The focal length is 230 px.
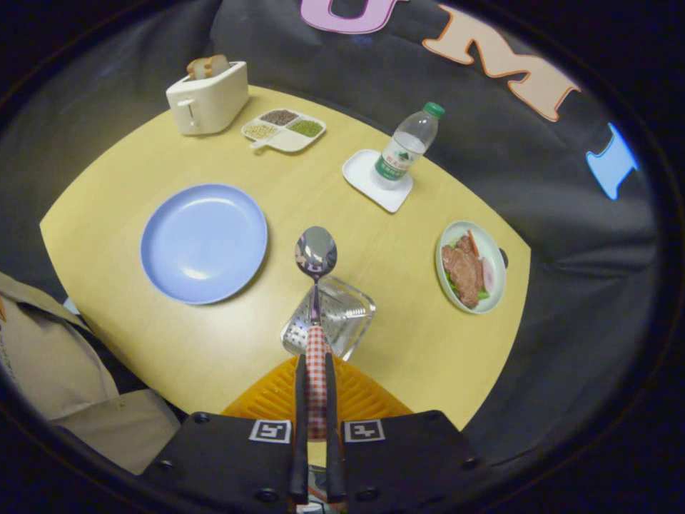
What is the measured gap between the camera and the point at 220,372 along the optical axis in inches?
10.45

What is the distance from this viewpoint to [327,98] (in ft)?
1.81

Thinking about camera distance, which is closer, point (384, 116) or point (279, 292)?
point (279, 292)

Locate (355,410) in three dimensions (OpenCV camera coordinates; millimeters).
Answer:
(8, 75, 79)

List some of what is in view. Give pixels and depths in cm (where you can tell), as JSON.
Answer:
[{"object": "empty plate", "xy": [204, 243], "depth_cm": 32.1}, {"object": "spoon", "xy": [315, 285]}, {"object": "wire cutlery holder", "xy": [337, 314]}]

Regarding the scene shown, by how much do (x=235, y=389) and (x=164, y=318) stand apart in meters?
0.17

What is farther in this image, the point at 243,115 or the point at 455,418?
the point at 243,115

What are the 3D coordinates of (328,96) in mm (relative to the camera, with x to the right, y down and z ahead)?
(-25, -557, 545)

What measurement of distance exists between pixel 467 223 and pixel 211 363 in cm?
55.7

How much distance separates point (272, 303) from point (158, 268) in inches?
7.76

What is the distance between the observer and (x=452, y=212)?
1.613 feet

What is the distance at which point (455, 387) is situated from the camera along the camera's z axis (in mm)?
342

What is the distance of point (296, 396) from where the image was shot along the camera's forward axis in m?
0.09

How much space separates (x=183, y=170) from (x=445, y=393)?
0.71 metres

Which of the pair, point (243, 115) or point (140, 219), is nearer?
point (140, 219)

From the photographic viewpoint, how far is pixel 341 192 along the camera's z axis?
1.402 ft

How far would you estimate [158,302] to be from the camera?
0.28m

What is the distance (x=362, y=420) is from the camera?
6.5cm
